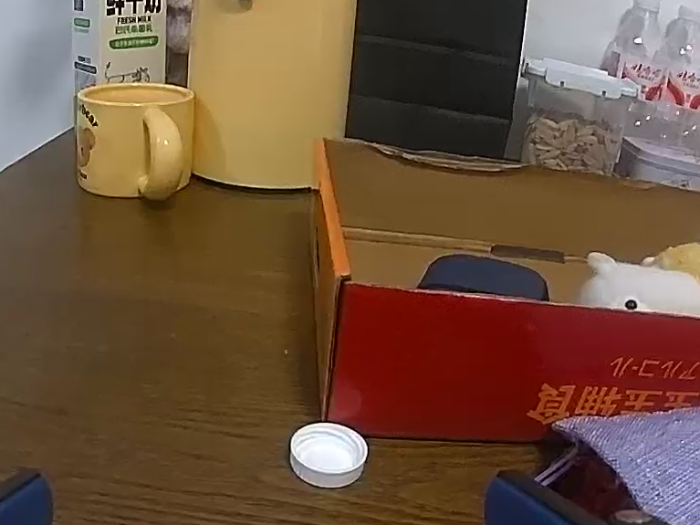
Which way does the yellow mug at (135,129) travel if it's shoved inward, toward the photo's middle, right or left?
Right.
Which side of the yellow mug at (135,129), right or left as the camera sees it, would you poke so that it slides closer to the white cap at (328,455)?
Left.
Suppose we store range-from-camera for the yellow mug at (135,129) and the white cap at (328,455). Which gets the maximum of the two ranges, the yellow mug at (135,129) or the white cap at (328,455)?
The yellow mug.
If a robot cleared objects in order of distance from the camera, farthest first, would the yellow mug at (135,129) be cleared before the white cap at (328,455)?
Yes.
